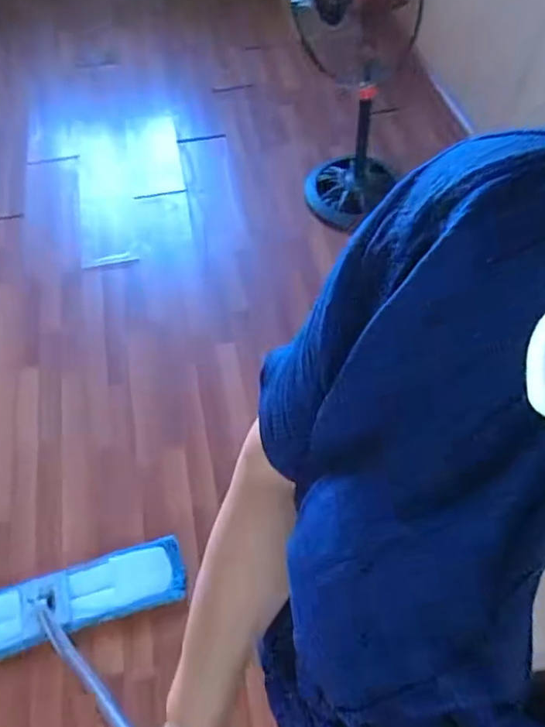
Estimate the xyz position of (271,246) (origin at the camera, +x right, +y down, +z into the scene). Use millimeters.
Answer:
(-3, -477, 2115)

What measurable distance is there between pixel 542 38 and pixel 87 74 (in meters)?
1.597

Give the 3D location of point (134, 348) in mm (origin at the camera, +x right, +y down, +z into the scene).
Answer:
(-469, -55, 1802)

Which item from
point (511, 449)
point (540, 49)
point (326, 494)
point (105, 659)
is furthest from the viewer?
point (540, 49)

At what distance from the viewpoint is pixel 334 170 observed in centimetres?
184.1

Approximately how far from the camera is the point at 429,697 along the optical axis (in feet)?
0.733

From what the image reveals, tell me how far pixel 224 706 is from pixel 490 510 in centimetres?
30.6

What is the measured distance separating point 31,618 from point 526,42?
6.280ft

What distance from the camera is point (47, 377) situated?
1.713 meters

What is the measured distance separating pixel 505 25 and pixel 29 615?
1857 mm

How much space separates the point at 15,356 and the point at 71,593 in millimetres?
794

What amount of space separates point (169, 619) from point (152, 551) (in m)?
0.158

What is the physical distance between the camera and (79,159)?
1912 millimetres

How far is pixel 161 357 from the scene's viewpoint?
73.03 inches

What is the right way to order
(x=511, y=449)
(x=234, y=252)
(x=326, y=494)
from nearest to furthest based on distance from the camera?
(x=511, y=449)
(x=326, y=494)
(x=234, y=252)

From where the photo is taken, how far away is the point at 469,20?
4.084ft

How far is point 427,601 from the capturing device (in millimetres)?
226

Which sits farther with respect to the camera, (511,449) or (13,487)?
(13,487)

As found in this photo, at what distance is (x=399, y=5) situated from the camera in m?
1.194

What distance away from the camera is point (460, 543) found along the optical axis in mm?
218

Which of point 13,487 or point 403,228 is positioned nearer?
point 403,228

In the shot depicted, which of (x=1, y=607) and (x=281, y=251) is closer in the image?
(x=1, y=607)

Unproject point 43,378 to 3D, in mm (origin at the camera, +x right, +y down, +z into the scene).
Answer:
(-732, 48, 1711)
